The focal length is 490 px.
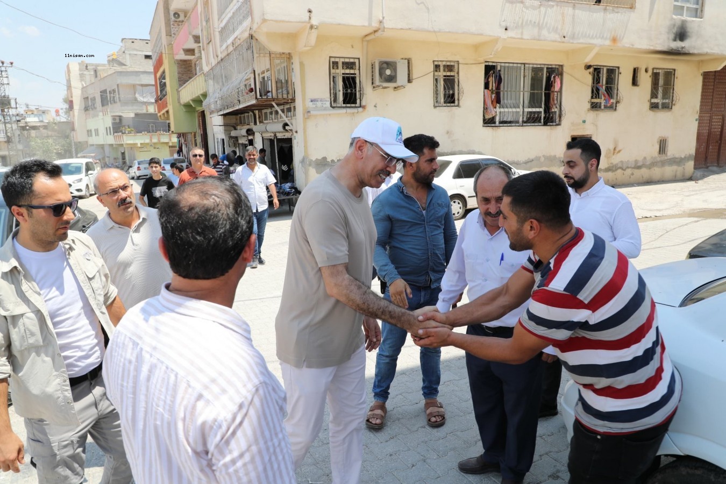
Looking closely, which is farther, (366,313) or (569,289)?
(366,313)

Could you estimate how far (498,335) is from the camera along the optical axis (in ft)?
9.39

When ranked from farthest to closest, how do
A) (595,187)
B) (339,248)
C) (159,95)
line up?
(159,95)
(595,187)
(339,248)

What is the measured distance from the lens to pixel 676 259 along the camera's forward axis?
788cm

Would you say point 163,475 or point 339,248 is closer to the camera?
point 163,475

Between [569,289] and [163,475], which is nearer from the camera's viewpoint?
[163,475]

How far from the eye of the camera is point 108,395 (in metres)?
1.37

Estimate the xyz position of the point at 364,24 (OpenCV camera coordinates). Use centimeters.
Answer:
(3, -548, 1240)

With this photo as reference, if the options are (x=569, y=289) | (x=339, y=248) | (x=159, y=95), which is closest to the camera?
(x=569, y=289)

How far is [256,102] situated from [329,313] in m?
12.1

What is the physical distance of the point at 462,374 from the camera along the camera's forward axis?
14.2ft

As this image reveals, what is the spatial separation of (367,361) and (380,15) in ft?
34.0

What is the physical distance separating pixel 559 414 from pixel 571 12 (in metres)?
14.5

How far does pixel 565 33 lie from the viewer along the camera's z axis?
14.8m

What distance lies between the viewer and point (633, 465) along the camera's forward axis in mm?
2002

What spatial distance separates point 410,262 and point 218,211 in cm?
242

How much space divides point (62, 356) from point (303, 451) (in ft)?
4.17

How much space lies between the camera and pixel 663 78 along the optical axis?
58.2 ft

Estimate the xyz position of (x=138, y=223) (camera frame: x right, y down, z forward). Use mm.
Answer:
(-1362, -109, 2984)

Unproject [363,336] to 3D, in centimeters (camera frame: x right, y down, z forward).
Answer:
(0, 54, 279)

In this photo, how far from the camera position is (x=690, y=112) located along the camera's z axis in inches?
720

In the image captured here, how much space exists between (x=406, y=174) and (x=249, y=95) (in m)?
11.3

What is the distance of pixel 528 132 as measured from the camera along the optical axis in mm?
15906
